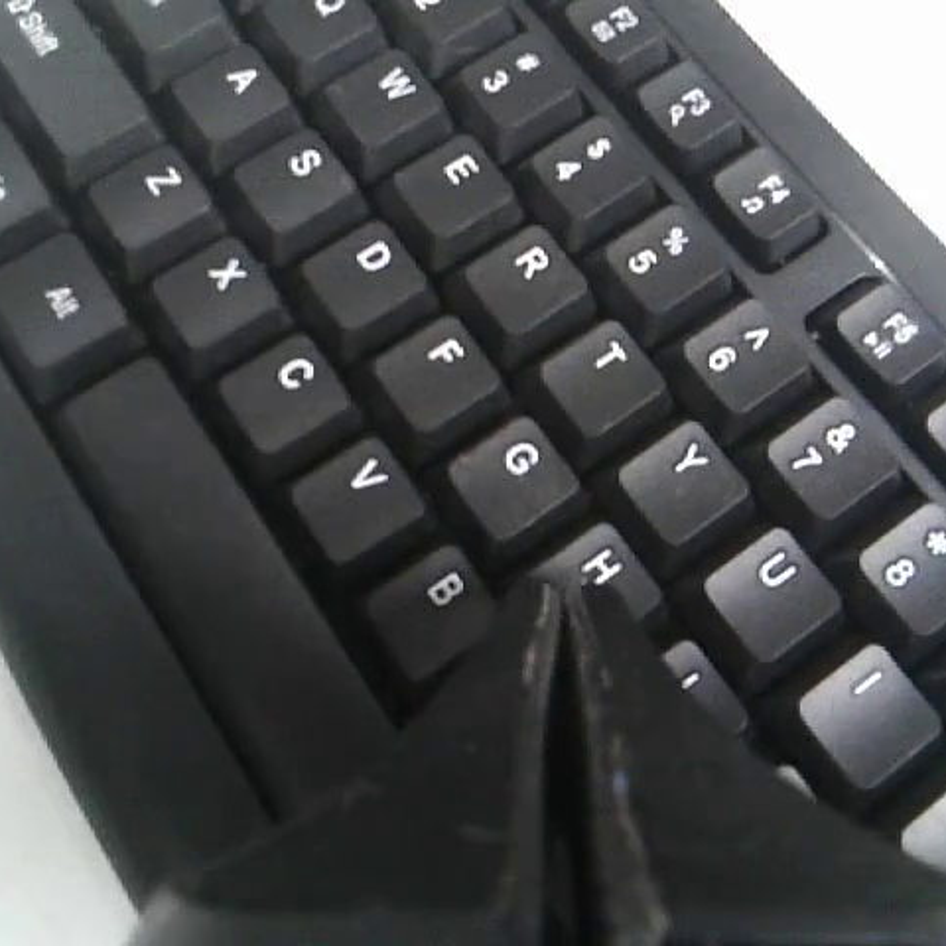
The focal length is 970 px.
Quick one: depth of the keyboard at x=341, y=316?
(A) 94 centimeters
(B) 26 centimeters
(C) 50 centimeters
(D) 14 centimeters
-> D
Alignment to the keyboard, two components please: lateral and vertical.
(A) 3 centimeters left and 4 centimeters down
(B) 3 centimeters right and 4 centimeters down
(C) 3 centimeters right and 4 centimeters up
(D) 3 centimeters left and 4 centimeters up
-> D
